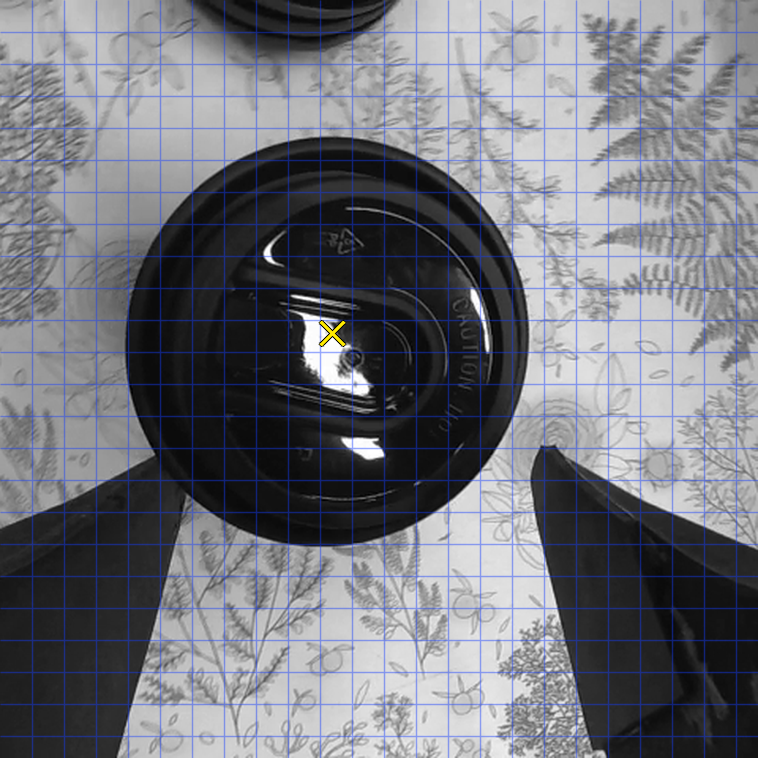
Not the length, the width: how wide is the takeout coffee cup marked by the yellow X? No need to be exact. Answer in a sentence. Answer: That'd be about 81 mm.
